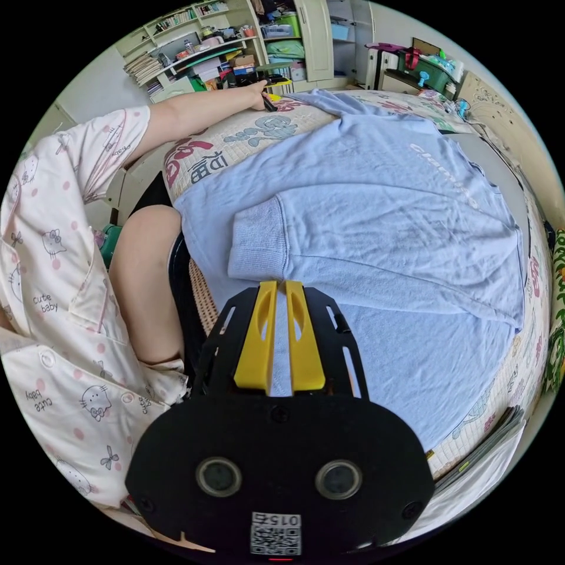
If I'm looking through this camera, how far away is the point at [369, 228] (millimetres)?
265 mm
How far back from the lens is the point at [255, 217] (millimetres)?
290 mm
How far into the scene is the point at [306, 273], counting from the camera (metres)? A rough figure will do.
0.27 m
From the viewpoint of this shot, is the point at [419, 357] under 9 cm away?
Nope
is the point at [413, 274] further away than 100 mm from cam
Yep
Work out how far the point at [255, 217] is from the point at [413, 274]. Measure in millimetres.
309 mm
